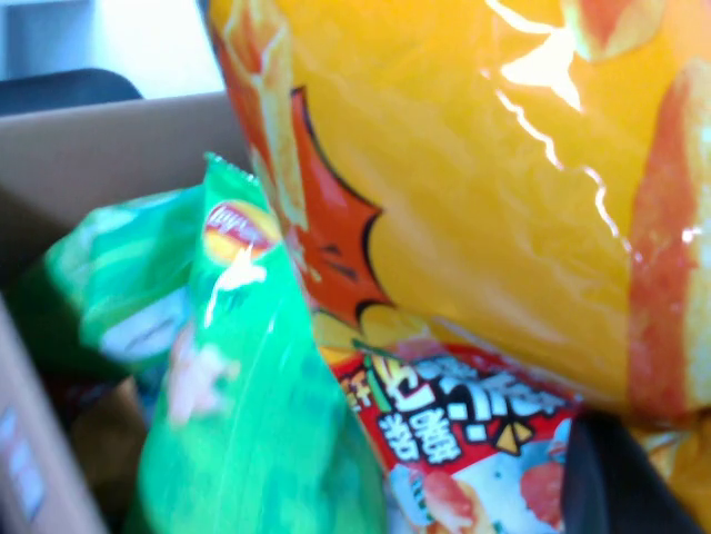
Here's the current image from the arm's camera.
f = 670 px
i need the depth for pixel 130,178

41.1 cm.

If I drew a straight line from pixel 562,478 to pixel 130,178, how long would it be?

35.1 cm.

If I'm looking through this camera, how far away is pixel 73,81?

58.7 cm.

